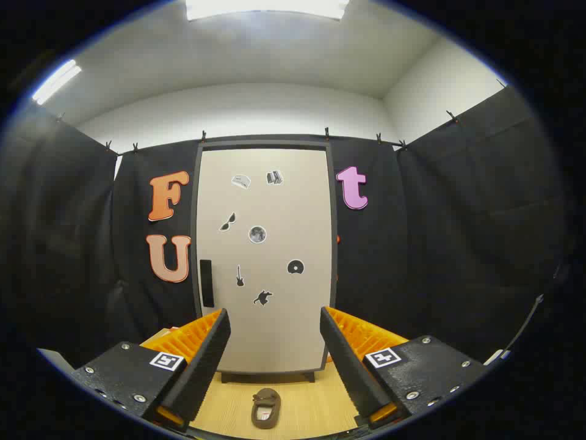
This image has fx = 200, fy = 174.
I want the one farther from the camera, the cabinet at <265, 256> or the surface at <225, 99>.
The surface at <225, 99>.
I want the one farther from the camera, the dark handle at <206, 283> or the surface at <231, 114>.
The surface at <231, 114>.
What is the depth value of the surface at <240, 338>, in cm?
45.1 cm.
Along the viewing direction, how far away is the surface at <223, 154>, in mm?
504 mm.
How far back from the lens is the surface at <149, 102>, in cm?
120.0 cm.
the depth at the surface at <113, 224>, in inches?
33.4 in.
